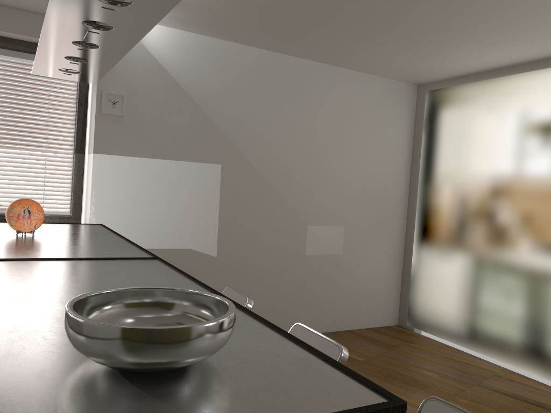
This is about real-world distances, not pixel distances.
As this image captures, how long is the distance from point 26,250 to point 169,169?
2123mm

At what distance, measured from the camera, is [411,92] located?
17.6 feet

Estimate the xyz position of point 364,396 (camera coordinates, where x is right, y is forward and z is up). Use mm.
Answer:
(151, 808, -321)

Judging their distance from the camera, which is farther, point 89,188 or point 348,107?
point 348,107

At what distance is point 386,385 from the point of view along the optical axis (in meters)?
3.72

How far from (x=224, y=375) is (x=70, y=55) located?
1754mm

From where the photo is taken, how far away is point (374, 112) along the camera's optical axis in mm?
5127

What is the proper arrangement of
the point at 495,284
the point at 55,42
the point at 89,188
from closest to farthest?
1. the point at 55,42
2. the point at 89,188
3. the point at 495,284

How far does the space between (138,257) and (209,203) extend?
7.30 ft

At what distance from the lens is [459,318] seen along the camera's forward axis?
187 inches

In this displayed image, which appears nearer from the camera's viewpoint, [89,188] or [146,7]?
[146,7]

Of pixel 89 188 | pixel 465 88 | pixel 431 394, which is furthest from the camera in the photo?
pixel 465 88

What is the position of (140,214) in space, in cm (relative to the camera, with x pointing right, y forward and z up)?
(-113, 399, -7)

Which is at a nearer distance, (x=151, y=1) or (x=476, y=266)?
(x=151, y=1)

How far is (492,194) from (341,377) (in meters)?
4.11

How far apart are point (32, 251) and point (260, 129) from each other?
2772 mm

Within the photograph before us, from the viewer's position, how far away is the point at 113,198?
3.87 metres

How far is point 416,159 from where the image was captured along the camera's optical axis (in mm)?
5379

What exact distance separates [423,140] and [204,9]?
2867mm

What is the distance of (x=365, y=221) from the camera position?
5172mm

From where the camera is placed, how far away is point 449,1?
3.07 meters

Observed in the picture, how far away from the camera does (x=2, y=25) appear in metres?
3.51

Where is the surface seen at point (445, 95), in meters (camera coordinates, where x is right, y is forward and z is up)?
(1.79, 5.02, 1.16)
